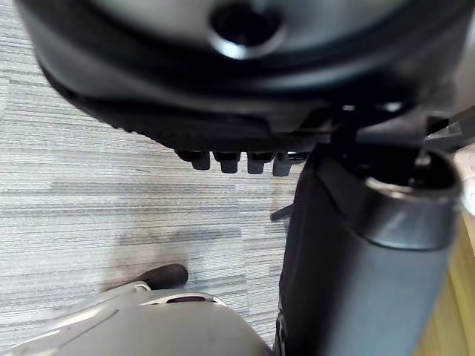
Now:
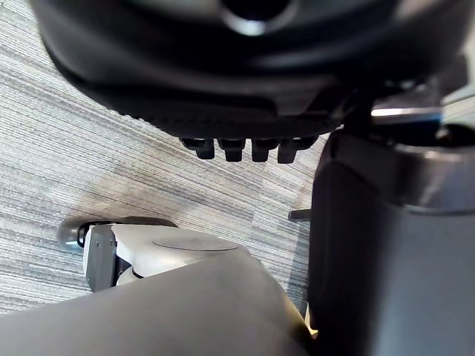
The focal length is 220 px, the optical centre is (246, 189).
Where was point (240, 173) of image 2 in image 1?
[217, 202]
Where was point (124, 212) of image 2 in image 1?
[138, 271]
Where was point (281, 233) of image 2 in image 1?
[270, 235]
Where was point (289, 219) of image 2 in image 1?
[272, 221]
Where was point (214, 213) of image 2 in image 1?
[208, 242]
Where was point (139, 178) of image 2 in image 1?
[140, 241]
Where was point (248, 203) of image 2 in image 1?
[231, 223]
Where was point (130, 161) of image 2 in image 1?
[128, 232]
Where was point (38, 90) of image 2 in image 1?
[44, 211]
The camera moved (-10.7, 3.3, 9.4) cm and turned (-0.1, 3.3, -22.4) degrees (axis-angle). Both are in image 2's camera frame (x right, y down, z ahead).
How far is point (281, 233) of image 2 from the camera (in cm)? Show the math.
In image 1: (270, 235)
Lens distortion: small
Without the rotation = (270, 235) rotated by (0.1, -3.3, 22.4) degrees = (238, 238)
Parallax in x = 238 - 281 = -43 px
Pixels from centre = 238 - 246 = -8 px
Depth = (focal length * move right - pixels from centre * move ahead) / parallax = (220 * (-10.7) - (-8) * 9.4) / (-43) = (-2354 - (-75.2)) / (-43) = -2278.8 / (-43) = 53.0 cm
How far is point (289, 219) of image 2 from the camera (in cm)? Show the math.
In image 1: (272, 221)
Lens distortion: small
Without the rotation = (272, 221) rotated by (0.1, -3.3, 22.4) degrees = (246, 226)
Parallax in x = 246 - 289 = -43 px
Pixels from centre = 246 - 246 = 0 px
Depth = (focal length * move right - pixels from centre * move ahead) / parallax = (220 * (-10.7) - 0 * 9.4) / (-43) = (-2354 - 0) / (-43) = -2354 / (-43) = 54.7 cm
